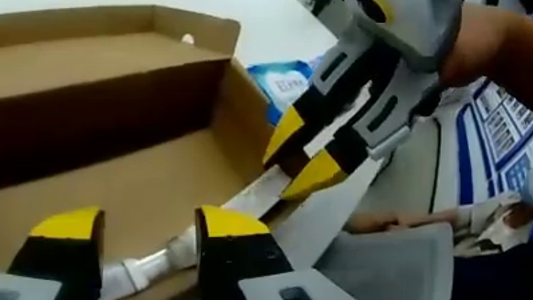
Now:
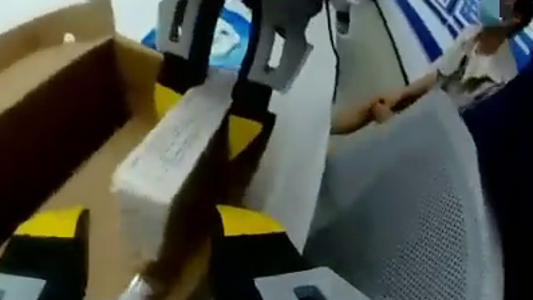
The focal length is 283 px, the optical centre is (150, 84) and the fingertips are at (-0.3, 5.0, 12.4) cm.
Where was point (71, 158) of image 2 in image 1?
[137, 140]
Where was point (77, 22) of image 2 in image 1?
[203, 30]
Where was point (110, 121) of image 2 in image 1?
[188, 124]
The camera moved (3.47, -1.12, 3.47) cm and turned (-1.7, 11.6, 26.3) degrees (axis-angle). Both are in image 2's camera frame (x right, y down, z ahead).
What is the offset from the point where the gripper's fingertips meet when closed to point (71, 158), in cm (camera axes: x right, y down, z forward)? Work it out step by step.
Match in image 1: (137, 140)
Lens distortion: too large to triangulate
Estimated depth ≈ 24.0 cm
Right of the camera ≈ -7.1 cm
Down from the camera ≈ 6.7 cm
From the fingertips = (right, down, depth) − fingertips = (-7.1, 6.7, 24.0) − (-0.3, 5.0, 12.4) = (-6.8, 1.7, 11.6) cm
Is that point where the fingertips would close? no
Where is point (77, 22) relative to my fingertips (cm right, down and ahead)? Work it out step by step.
Match in image 1: (203, 30)
Lens distortion: too large to triangulate
Estimated depth ≈ 28.0 cm
Right of the camera ≈ -7.6 cm
Down from the camera ≈ -6.4 cm
From the fingertips = (right, down, depth) − fingertips = (-7.6, -6.4, 28.0) − (-0.3, 5.0, 12.4) = (-7.3, -11.4, 15.6) cm
Is that point where the fingertips would close? no
